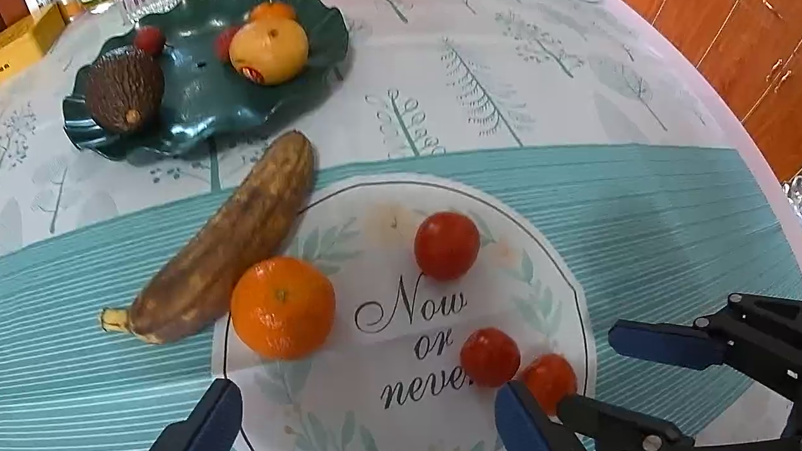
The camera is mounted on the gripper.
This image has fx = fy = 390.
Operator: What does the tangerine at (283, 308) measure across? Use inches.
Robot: 1.8 in.
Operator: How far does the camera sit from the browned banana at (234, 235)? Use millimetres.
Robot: 170 mm.
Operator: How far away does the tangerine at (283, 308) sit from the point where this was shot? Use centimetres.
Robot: 15.4 cm.
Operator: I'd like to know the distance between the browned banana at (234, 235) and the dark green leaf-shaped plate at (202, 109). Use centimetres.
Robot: 13.8 cm.
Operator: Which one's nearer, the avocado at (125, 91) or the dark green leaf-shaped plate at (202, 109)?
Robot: The avocado.
